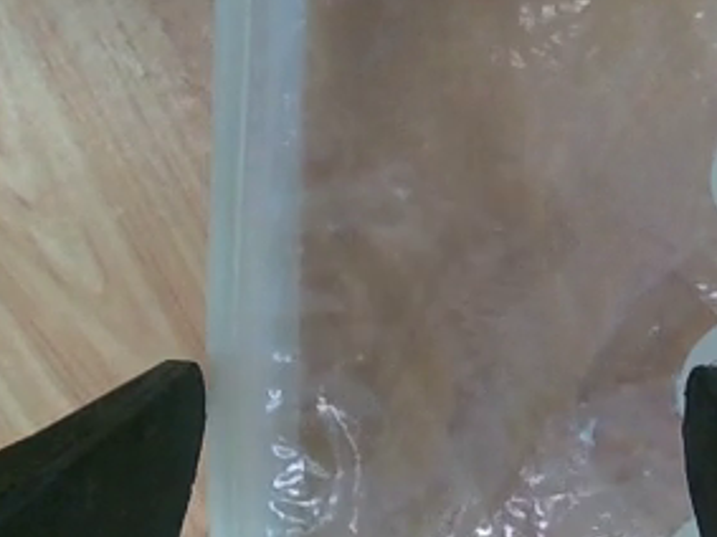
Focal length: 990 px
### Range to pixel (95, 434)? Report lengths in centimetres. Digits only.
11.6

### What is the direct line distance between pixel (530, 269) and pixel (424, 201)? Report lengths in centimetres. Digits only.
2.3

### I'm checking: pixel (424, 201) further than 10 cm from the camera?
Yes

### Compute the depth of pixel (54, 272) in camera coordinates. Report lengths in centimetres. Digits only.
18.9

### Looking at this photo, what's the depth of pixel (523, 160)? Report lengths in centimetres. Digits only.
17.6

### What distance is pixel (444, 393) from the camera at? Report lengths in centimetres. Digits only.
18.5

